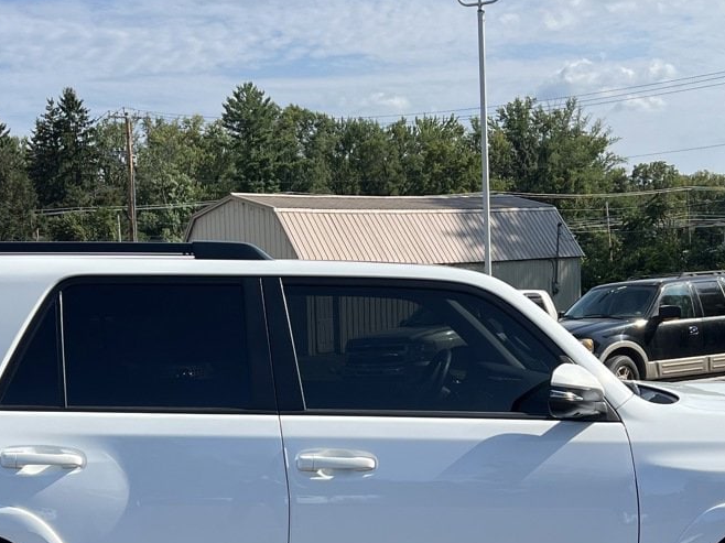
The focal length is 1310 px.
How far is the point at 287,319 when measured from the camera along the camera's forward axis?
4641 mm

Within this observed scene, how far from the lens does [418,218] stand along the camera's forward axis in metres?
42.8

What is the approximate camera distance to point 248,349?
180 inches

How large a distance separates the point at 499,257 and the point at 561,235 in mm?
3296

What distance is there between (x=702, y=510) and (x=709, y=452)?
0.21m

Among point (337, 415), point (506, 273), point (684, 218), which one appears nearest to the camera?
point (337, 415)

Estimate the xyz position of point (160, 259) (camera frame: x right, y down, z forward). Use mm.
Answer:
(-736, -43, 4780)

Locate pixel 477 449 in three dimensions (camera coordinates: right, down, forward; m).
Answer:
(0.39, 0.61, 4.45)

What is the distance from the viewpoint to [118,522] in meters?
4.27

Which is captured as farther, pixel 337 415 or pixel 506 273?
pixel 506 273

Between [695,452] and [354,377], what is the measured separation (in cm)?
120

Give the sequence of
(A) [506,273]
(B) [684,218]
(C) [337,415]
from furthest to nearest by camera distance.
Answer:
(B) [684,218]
(A) [506,273]
(C) [337,415]

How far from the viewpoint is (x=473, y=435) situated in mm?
4477

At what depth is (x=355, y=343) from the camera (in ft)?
15.2

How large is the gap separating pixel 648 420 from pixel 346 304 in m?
1.13

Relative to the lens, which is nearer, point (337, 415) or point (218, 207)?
point (337, 415)

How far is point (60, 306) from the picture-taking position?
15.0 feet

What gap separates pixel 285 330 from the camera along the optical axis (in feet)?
15.2

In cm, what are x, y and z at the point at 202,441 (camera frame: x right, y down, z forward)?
(-54, 57, 435)

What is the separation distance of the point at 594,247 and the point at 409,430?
4220 centimetres

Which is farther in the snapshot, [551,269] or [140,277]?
[551,269]

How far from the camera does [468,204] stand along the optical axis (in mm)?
45082

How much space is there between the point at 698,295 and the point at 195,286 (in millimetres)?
16482
